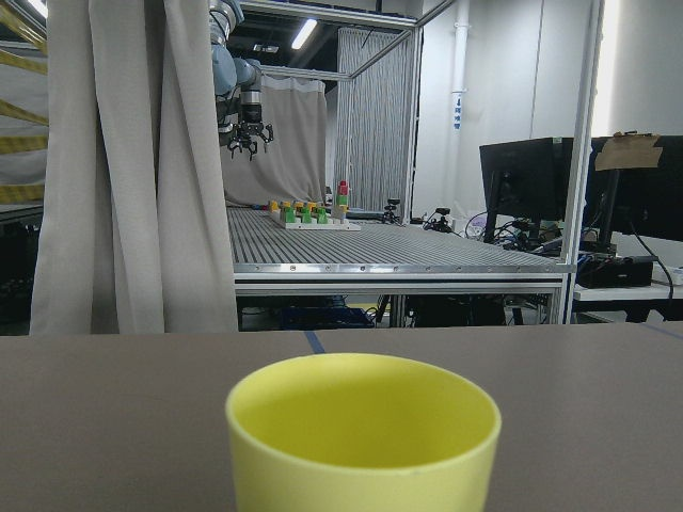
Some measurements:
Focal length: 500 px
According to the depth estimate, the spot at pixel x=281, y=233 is 1714 mm from the camera.
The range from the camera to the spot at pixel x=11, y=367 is 376 mm.
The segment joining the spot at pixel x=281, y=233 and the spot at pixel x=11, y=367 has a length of 1350 mm.
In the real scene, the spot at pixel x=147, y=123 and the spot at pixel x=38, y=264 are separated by 325 mm, point to point.
